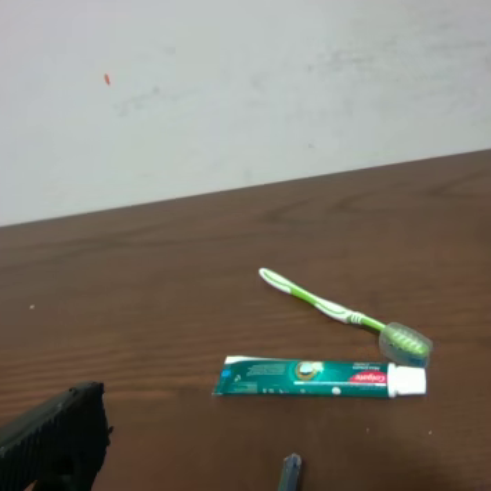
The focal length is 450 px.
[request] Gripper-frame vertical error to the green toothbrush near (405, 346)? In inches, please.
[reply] 5 down
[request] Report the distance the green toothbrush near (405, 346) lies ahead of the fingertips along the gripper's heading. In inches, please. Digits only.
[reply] 7
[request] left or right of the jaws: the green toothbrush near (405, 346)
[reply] right
